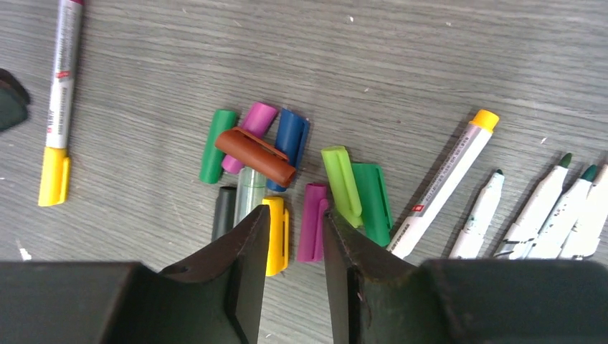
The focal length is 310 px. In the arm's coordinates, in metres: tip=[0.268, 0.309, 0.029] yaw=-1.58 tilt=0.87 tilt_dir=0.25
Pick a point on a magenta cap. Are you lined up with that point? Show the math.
Magenta cap: at (315, 195)
Spot straight below the gripper: (300, 210)
Gap right in the image ≈ 0.008 m
Gap up in the image ≈ 0.009 m
Image right, in the arm's axes = (cos(yaw), sin(yaw)) = (cos(-1.58), sin(-1.58)) = (-0.009, -1.000)
Image up, in the arm's axes = (-sin(yaw), cos(yaw)) = (1.000, -0.009)
Move = gap right · image right + gap up · image up = 0.008 · (-0.009, -1.000) + 0.009 · (1.000, -0.009) = (0.009, -0.008) m
New position = tip + move = (0.268, 0.309) + (0.009, -0.008) = (0.277, 0.301) m
Distance to move = √(0.009² + (-0.008)²) = 0.012 m
Lined up (within 0.02 m)? 0.012 < 0.02, so yes
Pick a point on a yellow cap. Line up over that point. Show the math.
Yellow cap: at (56, 161)
Spot straight below the gripper: (300, 210)
Gap right in the image ≈ -0.167 m
Gap up in the image ≈ 0.025 m
Image right, in the arm's axes = (cos(yaw), sin(yaw)) = (cos(-1.58), sin(-1.58)) = (-0.009, -1.000)
Image up, in the arm's axes = (-sin(yaw), cos(yaw)) = (1.000, -0.009)
Move = gap right · image right + gap up · image up = -0.167 · (-0.009, -1.000) + 0.025 · (1.000, -0.009) = (0.027, 0.167) m
New position = tip + move = (0.268, 0.309) + (0.027, 0.167) = (0.295, 0.476) m
Distance to move = √(0.027² + 0.167²) = 0.169 m
Lined up to begin with (within 0.02 m)? 0.169 ≥ 0.02, so no
